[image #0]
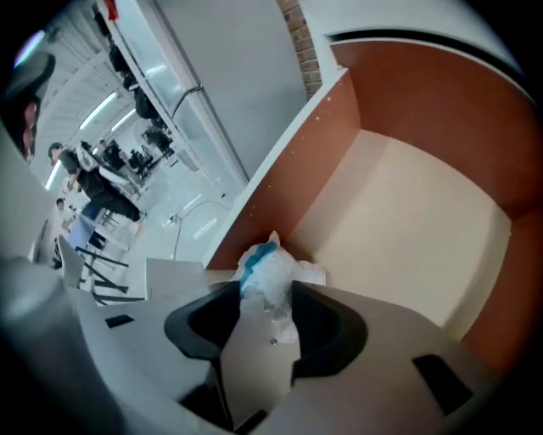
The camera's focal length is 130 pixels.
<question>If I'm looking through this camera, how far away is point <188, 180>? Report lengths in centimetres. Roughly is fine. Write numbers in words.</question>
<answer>One hundred twenty-four centimetres.</answer>
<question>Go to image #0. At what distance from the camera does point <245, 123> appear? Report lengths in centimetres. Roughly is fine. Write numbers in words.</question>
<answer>Thirty-nine centimetres.</answer>
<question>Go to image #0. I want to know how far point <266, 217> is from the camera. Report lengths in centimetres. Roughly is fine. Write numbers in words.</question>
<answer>Fourteen centimetres.</answer>
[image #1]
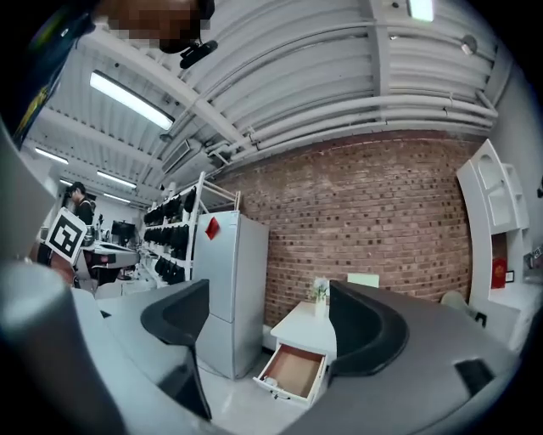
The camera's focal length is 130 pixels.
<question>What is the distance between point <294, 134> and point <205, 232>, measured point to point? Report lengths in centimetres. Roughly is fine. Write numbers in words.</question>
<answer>One hundred thirty-three centimetres.</answer>
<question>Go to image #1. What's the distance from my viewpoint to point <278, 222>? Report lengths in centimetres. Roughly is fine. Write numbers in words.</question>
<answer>One hundred forty-one centimetres.</answer>
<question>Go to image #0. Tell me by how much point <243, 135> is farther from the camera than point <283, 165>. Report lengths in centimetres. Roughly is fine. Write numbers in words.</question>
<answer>Thirty centimetres.</answer>
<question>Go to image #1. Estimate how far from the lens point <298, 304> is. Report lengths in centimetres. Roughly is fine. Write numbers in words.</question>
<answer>One hundred twelve centimetres.</answer>
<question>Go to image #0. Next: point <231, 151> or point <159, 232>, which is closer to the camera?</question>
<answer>Point <231, 151>.</answer>
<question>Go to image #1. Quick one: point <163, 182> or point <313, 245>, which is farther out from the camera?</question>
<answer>Point <163, 182>.</answer>
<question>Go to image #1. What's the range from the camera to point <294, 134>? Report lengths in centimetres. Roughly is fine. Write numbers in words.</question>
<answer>One hundred twenty-six centimetres.</answer>
